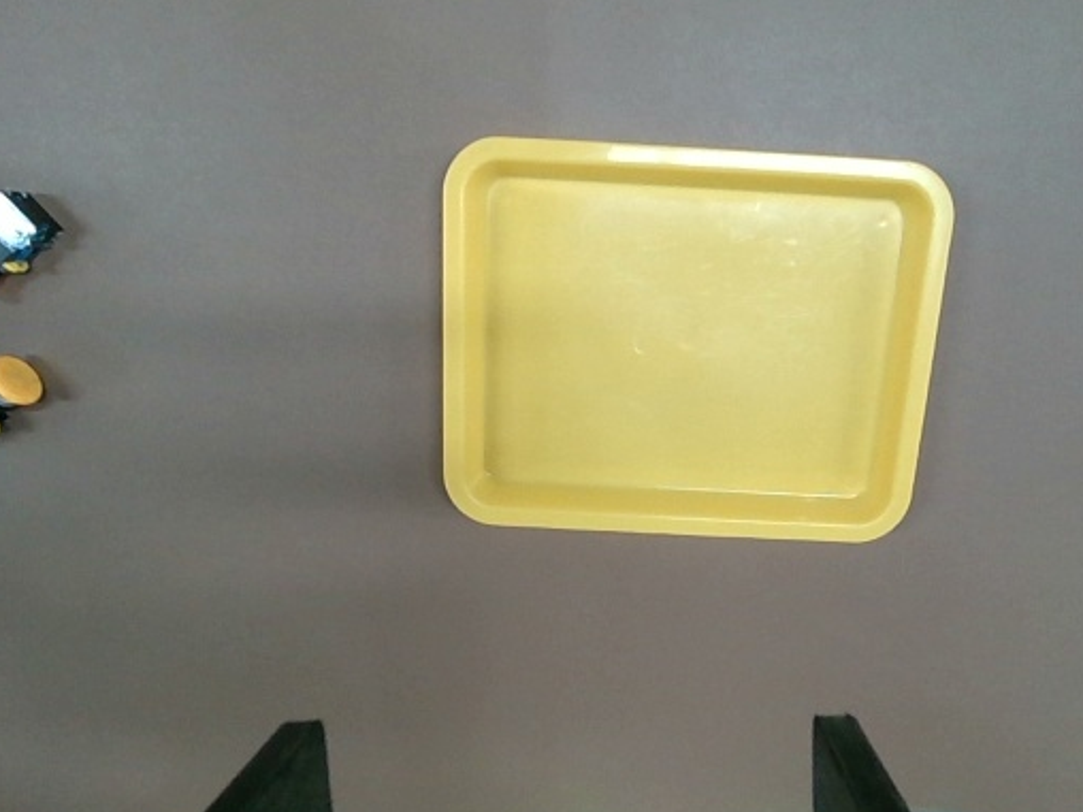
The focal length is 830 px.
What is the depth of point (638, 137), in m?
0.55
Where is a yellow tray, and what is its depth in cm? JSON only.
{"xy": [689, 331], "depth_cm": 58.3}
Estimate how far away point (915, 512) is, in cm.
61.7
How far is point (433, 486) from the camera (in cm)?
61.3
